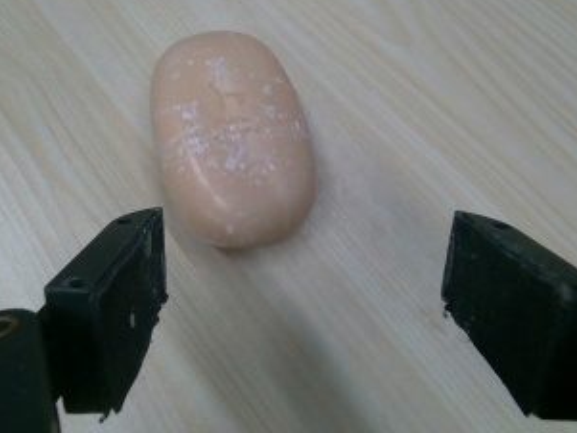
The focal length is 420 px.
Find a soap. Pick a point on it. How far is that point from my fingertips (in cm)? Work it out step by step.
Where the fingertips would meet: at (296, 227), depth ~ 11.2 cm
Soap: at (232, 131), depth ~ 15.1 cm
Forward = object depth - fingertip depth = 15.1 - 11.2 = 3.9 cm
Right of the fingertips ~ -2.0 cm
Down from the fingertips ~ -3.2 cm
Distance = sqrt(forward**2 + right**2 + down**2) = sqrt(3.9**2 + (-2.0)**2 + (-3.2)**2) = 5.4 cm
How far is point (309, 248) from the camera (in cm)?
16.8
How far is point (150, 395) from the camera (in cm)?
14.6
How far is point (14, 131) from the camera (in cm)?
17.3
